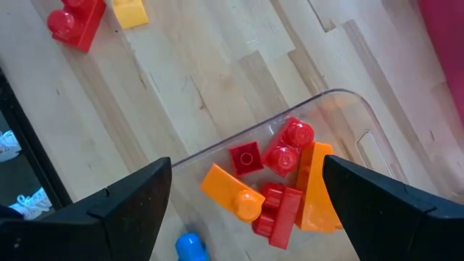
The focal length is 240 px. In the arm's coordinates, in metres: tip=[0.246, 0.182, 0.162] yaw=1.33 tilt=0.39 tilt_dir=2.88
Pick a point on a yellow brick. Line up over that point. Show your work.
Yellow brick: at (134, 11)
Where the gripper would land: (239, 151)
Error right in the picture ≈ -0.120 m
Error up in the picture ≈ 0.158 m
Picture right, in the arm's axes = (cos(yaw), sin(yaw)) = (cos(1.33), sin(1.33)) = (0.238, 0.971)
Picture up, in the arm's axes = (-sin(yaw), cos(yaw)) = (-0.971, 0.238)
Move = error right × picture right + error up × picture up = -0.120 × (0.238, 0.971) + 0.158 × (-0.971, 0.238) = (-0.182, -0.079) m
New position = tip + move = (0.246, 0.182) + (-0.182, -0.079) = (0.064, 0.103) m
Length of the move = √((-0.182)² + (-0.079)²) = 0.198 m
Already lined up (within 0.02 m)? 0.198 ≥ 0.02, so no
